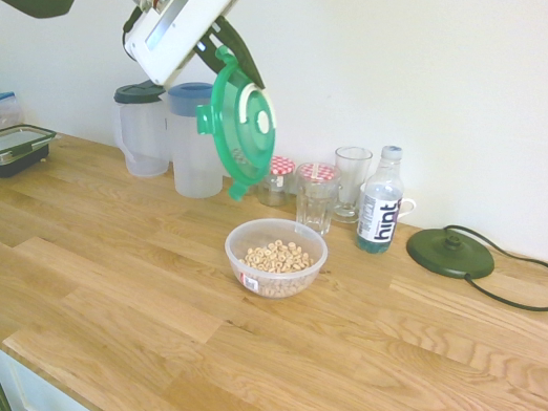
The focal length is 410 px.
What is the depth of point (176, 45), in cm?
53.7
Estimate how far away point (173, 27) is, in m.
0.53
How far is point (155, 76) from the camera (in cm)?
56.5
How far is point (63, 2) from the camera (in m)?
0.48
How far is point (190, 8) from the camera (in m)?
0.51
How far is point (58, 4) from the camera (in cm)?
48.0
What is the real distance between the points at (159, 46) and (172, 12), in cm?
4.7
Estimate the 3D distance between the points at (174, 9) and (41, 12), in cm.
15.7
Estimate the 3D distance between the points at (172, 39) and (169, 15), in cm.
2.9
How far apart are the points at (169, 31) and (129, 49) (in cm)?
7.7
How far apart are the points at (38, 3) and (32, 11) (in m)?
0.01
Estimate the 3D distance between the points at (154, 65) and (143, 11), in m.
0.07
